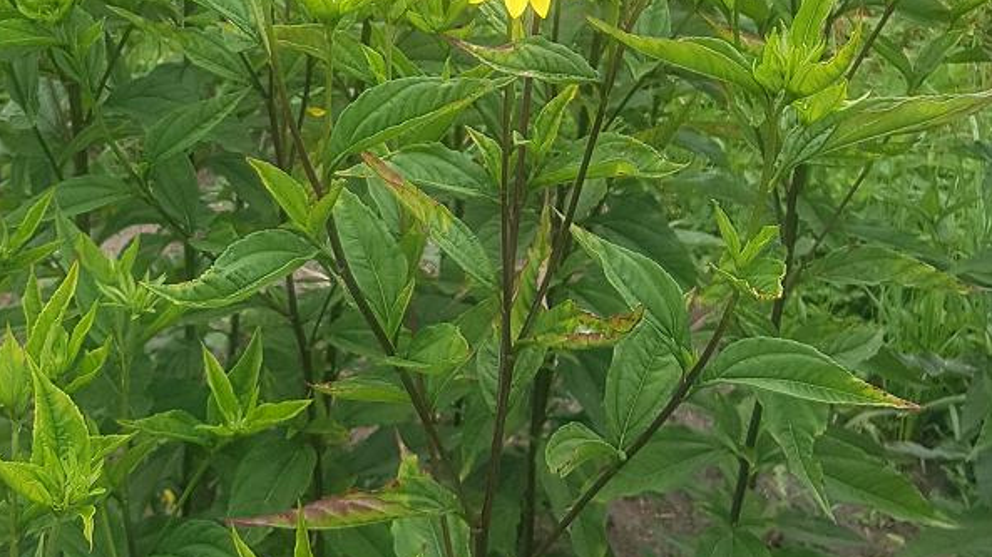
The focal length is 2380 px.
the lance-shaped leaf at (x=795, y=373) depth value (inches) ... 36.1
